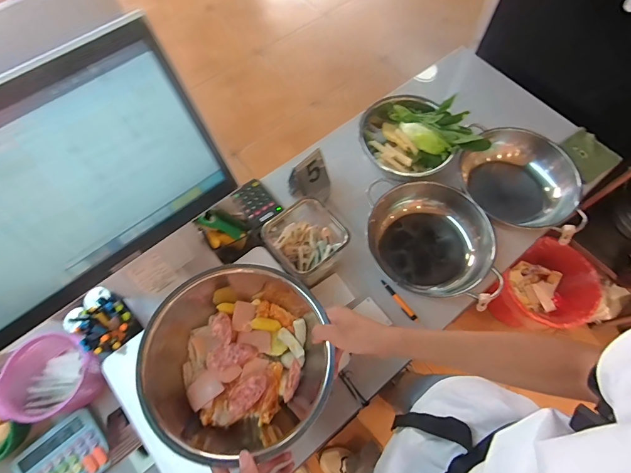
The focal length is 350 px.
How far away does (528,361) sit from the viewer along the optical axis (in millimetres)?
442

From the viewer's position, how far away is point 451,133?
91.3cm

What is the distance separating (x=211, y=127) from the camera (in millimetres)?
2278

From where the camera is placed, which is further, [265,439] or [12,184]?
[265,439]

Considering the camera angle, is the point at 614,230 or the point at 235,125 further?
the point at 235,125

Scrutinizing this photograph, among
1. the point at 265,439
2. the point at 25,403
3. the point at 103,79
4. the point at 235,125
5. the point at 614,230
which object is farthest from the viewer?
the point at 235,125

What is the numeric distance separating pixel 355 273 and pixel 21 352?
2.416ft

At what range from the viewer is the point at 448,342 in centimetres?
49.5

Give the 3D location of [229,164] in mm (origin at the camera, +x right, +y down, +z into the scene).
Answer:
(-481, -405, 2003)

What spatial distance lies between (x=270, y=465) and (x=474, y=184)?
844 millimetres

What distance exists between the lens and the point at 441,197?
87.1 centimetres

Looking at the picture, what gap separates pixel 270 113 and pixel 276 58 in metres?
0.462

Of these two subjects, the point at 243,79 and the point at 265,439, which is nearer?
the point at 265,439

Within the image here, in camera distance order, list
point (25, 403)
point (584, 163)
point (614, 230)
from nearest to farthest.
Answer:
point (25, 403)
point (584, 163)
point (614, 230)

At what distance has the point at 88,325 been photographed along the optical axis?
652 millimetres

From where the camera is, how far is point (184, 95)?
41.8cm

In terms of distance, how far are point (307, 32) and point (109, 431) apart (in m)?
2.546

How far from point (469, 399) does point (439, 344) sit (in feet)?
0.436

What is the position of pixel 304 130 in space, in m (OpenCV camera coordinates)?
(-0.061, -0.626, 2.095)

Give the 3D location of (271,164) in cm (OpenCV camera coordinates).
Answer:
(-25.2, -41.6, 205.2)

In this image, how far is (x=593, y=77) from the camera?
98.6 centimetres

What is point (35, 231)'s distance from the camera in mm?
405

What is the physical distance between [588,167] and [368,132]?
0.634m
